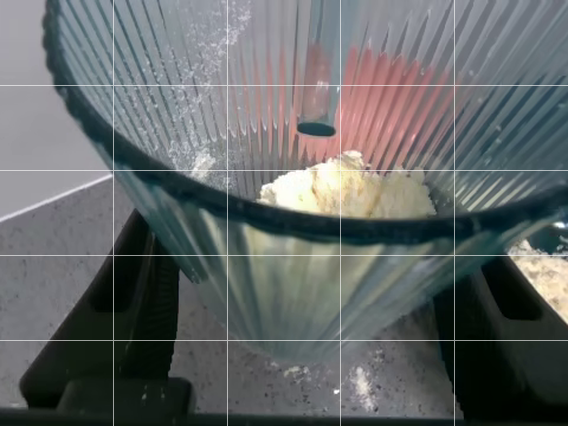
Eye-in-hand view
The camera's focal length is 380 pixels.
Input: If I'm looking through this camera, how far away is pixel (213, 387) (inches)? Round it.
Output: 11
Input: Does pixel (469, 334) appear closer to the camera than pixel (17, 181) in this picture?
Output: Yes.
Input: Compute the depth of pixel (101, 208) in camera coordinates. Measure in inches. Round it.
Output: 14
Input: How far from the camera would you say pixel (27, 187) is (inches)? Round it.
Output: 14
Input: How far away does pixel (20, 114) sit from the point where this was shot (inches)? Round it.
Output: 12
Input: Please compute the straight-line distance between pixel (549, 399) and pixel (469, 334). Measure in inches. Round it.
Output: 1
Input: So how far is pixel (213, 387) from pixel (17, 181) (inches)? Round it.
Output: 10
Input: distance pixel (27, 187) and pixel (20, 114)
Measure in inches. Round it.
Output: 3
